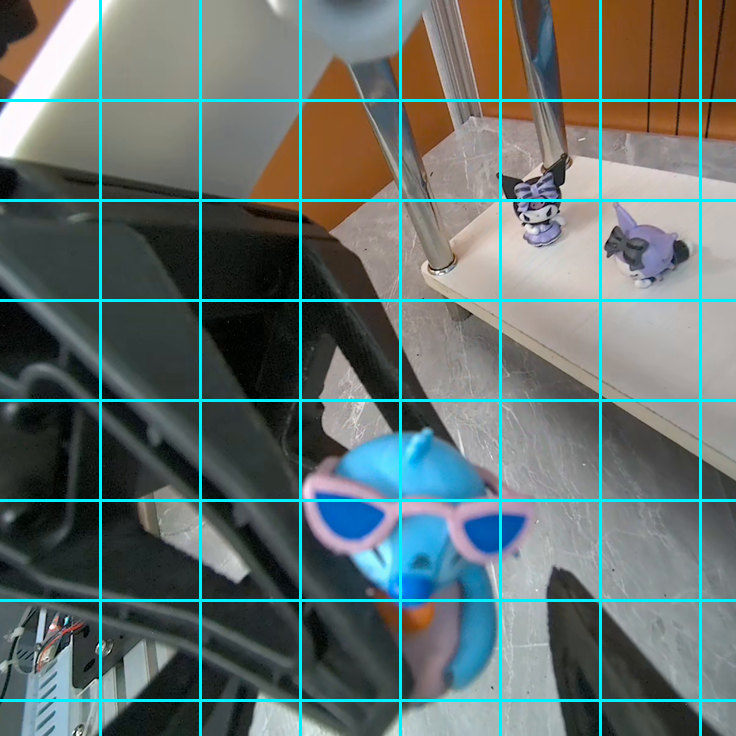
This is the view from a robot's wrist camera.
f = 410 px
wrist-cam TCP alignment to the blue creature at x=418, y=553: right by 0.002 meters and up by 0.041 meters
